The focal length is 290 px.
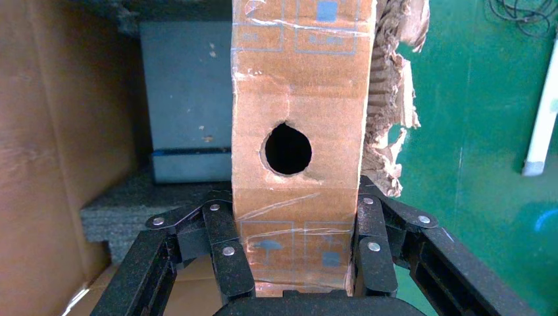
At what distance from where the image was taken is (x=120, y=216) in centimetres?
33.7

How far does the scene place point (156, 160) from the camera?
0.389 meters
